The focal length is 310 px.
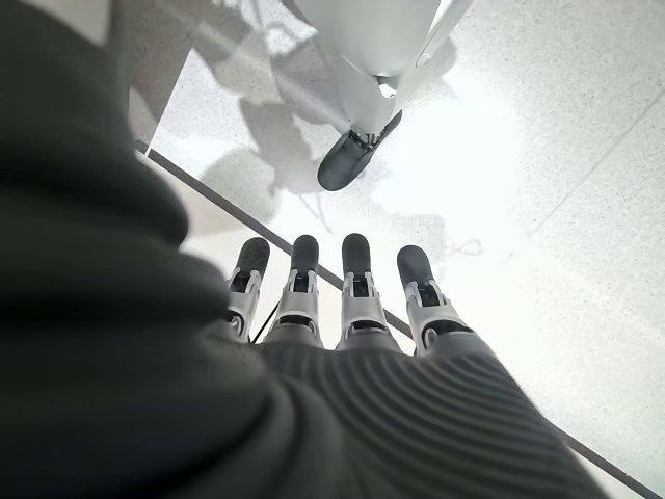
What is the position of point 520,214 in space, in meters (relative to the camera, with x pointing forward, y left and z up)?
(0.500, -0.346, 0.060)

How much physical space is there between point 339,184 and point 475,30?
30.1 centimetres

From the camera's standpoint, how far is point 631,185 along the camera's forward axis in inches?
17.99

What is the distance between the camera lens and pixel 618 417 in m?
0.55

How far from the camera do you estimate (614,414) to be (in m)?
0.55

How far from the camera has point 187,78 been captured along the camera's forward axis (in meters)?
0.55

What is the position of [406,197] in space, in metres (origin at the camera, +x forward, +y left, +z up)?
(0.533, -0.173, 0.094)

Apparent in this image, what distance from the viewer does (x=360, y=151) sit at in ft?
1.67

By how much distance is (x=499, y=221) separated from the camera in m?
0.51

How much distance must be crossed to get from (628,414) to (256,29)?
0.94m

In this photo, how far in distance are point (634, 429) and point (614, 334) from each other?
0.21 metres

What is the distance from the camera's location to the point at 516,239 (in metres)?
0.51

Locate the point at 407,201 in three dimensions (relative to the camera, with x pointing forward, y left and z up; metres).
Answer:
(0.534, -0.176, 0.087)

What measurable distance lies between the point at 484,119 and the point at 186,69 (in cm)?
50.7

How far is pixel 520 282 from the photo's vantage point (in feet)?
1.73

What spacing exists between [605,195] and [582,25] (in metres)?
0.25

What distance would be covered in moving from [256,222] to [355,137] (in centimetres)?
23.6

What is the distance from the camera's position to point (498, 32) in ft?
1.51
